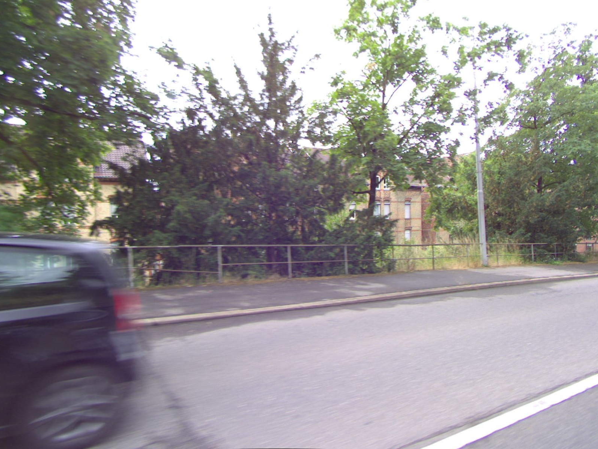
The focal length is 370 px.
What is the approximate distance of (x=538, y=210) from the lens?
16.9 m

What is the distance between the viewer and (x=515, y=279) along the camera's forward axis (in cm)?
1172

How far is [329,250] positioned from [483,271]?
565cm

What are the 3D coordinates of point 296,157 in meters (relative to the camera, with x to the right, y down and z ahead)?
(-0.09, -1.90, 10.93)

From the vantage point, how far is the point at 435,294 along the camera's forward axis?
9071 millimetres

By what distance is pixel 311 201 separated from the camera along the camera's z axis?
1107cm

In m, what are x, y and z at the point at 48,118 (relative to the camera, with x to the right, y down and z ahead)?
(-6.18, -2.49, 8.79)

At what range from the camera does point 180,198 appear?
9085 millimetres

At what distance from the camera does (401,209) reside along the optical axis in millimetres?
43988

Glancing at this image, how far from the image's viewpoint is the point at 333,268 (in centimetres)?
1128

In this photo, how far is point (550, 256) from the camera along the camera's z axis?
17294mm

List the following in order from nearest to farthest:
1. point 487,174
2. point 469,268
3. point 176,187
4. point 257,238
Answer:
point 176,187 → point 257,238 → point 469,268 → point 487,174

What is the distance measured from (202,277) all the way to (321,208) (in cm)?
886

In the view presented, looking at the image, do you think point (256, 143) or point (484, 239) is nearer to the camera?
point (256, 143)

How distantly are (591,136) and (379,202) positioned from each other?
77.8ft

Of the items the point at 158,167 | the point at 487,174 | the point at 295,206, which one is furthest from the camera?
the point at 487,174

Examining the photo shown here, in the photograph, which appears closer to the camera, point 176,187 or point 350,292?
point 350,292

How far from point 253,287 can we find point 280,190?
9.80 ft

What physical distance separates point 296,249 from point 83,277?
9.67 m

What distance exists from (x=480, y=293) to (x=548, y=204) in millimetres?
11829

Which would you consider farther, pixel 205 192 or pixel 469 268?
pixel 469 268

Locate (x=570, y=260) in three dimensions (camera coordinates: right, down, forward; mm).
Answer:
(12334, 1573, 17376)

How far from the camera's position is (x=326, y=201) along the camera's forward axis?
11088mm
